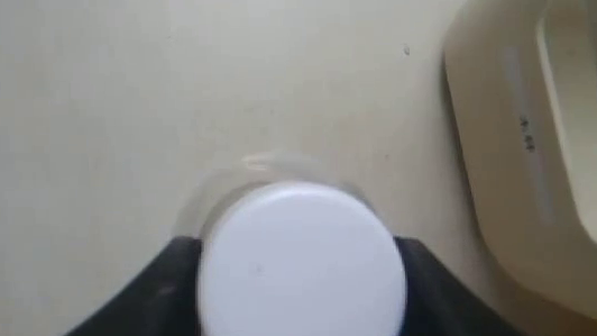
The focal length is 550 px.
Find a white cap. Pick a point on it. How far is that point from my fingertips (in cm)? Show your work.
Where the fingertips would meet: pixel (297, 276), depth ≈ 12.0 cm
White cap: pixel (302, 305), depth ≈ 9.0 cm
Forward = object depth - fingertip depth = 9.0 - 12.0 = -3.0 cm
Right of the fingertips ≈ 0.1 cm
Down from the fingertips ≈ -0.3 cm
Distance = √(forward² + right² + down²) = √((-3.0)² + 0.1² + (-0.3)²) = 3.0 cm
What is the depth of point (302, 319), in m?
0.089
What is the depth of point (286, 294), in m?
0.091
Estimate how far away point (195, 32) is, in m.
0.252
